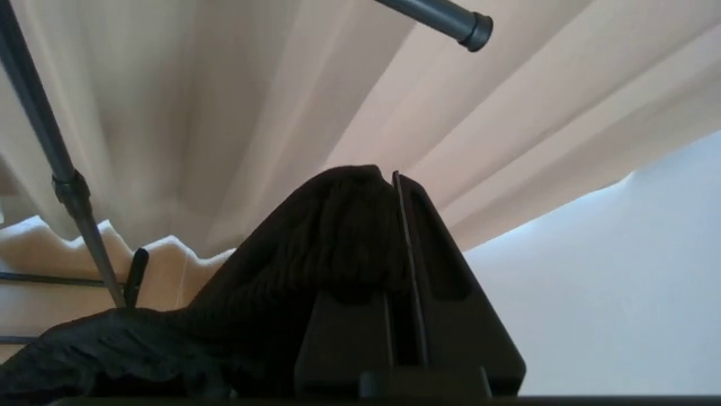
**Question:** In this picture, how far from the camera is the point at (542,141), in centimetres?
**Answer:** The point at (542,141) sits about 72.7 centimetres away.

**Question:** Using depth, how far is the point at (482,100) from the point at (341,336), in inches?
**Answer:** roughly 24.6 inches

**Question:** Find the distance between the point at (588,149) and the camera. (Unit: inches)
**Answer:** Its depth is about 29.4 inches.

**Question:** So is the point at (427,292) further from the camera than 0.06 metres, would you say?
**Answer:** yes

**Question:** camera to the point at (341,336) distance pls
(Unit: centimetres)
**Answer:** About 7.8 centimetres.

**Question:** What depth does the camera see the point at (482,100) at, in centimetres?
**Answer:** Estimated at 62.8 centimetres.

